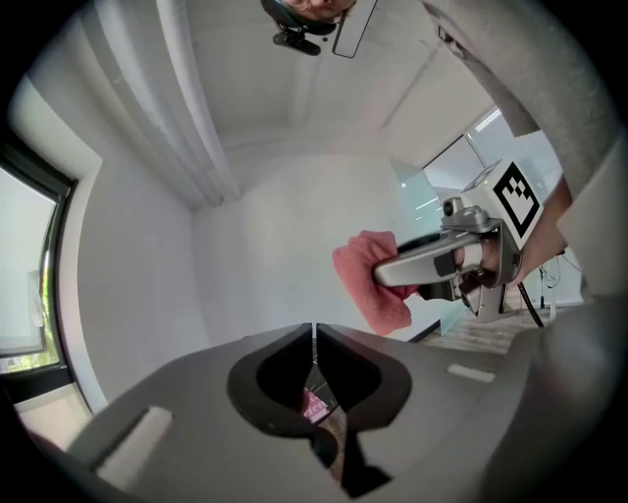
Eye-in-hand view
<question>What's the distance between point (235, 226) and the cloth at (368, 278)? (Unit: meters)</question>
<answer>Roughly 1.374 m.</answer>
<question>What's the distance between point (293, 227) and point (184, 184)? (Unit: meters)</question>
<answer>Roughly 0.997 m.</answer>
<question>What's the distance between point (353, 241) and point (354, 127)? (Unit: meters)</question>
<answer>Roughly 2.148 m.</answer>
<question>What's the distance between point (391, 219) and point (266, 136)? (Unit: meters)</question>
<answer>Roughly 1.739 m.</answer>
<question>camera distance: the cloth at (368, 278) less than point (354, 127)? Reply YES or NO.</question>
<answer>YES</answer>
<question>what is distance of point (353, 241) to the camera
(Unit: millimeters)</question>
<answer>Approximately 154 mm.</answer>
